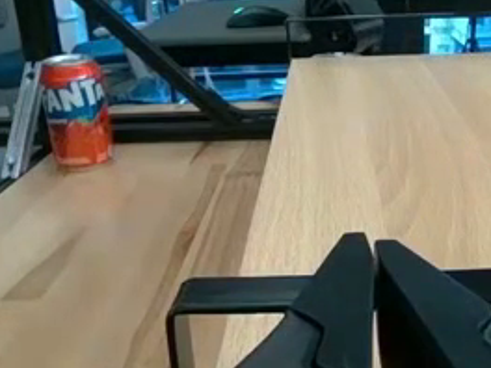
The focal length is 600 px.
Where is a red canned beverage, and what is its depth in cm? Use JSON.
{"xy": [75, 99], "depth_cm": 67.2}
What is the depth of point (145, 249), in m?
0.505
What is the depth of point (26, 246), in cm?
51.8
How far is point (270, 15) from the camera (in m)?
1.258
